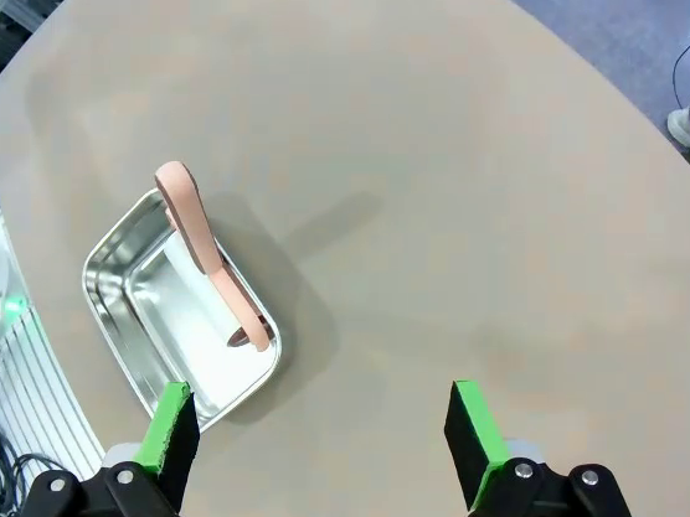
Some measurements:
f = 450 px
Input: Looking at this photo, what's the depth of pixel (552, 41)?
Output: 0.358 meters.
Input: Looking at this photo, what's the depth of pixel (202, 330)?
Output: 0.374 meters.
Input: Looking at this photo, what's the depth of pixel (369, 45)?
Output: 0.396 meters.
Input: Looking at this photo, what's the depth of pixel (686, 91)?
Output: 1.103 meters.
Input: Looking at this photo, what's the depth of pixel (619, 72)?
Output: 1.183 meters.
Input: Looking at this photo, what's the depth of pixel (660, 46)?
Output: 1.159 meters.
